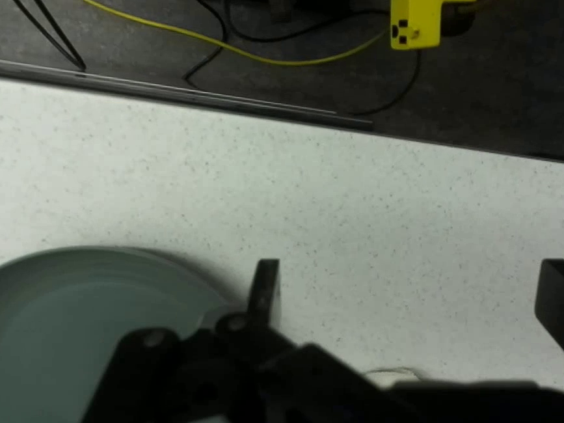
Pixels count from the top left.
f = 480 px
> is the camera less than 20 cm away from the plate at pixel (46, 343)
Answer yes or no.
No.
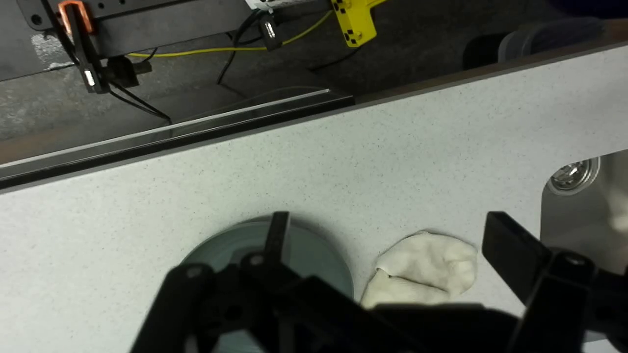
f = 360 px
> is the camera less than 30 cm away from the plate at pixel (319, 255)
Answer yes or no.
No.
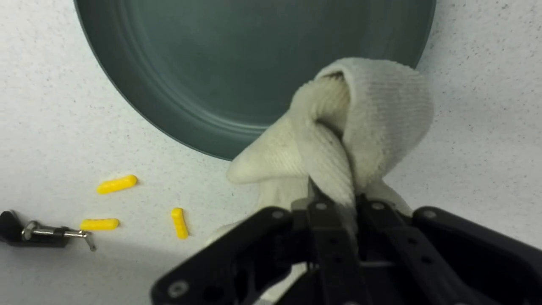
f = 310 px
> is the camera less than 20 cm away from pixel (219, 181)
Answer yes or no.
No.
